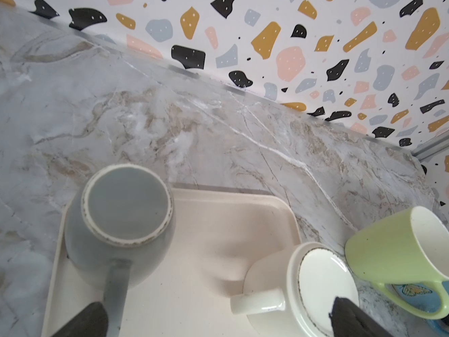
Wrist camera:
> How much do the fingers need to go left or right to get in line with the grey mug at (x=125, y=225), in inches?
2.2in to the left
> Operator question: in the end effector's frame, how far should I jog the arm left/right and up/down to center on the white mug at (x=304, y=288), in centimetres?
6.8cm to the right, 6.9cm down
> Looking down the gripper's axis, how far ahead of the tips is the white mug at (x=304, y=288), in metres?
0.068m
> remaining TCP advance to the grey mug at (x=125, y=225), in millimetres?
45mm
